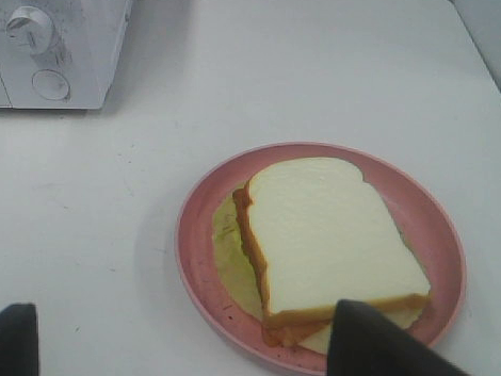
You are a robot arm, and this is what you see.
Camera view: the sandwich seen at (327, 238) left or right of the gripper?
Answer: Right
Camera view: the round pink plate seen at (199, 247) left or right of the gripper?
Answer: Right
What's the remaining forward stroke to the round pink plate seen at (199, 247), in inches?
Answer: 11 in
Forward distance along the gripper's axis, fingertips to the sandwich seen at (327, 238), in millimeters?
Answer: 237 mm
